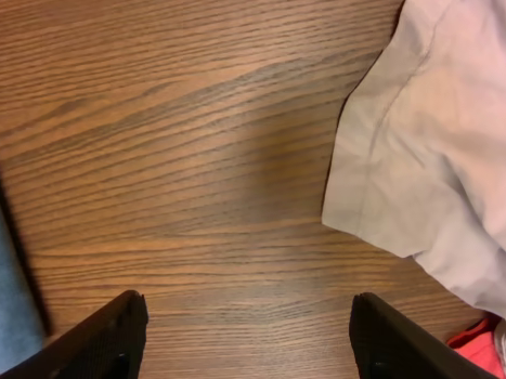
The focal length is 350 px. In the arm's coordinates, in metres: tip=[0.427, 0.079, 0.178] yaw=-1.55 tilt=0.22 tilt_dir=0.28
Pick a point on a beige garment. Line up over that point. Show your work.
Beige garment: pixel (489, 119)
Where the gripper would land: (261, 176)
Offset right in the picture ≈ 0.153 m
Offset up in the picture ≈ 0.047 m
Picture right, in the arm's axes = (cos(yaw), sin(yaw)) = (cos(-1.55), sin(-1.55)) = (0.021, -1.000)
Picture up, in the arm's axes = (-sin(yaw), cos(yaw)) = (1.000, 0.021)
Move = offset right · picture right + offset up · picture up = 0.153 · (0.021, -1.000) + 0.047 · (1.000, 0.021) = (0.050, -0.152) m
New position = tip + move = (0.427, 0.079) + (0.050, -0.152) = (0.477, -0.073) m
Length of the move = √(0.050² + (-0.152)²) = 0.160 m
Lined up before moving (within 0.02 m)? 0.160 ≥ 0.02, so no
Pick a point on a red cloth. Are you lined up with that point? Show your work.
Red cloth: pixel (472, 341)
Where the gripper would land: (261, 176)
Offset right in the picture ≈ 0.171 m
Offset up in the picture ≈ -0.128 m
Picture right, in the arm's axes = (cos(yaw), sin(yaw)) = (cos(-1.55), sin(-1.55)) = (0.021, -1.000)
Picture up, in the arm's axes = (-sin(yaw), cos(yaw)) = (1.000, 0.021)
Move = offset right · picture right + offset up · picture up = 0.171 · (0.021, -1.000) + (-0.128) · (1.000, 0.021) = (-0.124, -0.174) m
New position = tip + move = (0.427, 0.079) + (-0.124, -0.174) = (0.303, -0.095) m
Length of the move = √((-0.124)² + (-0.174)²) = 0.214 m
Lined up (within 0.02 m)? 0.214 ≥ 0.02, so no
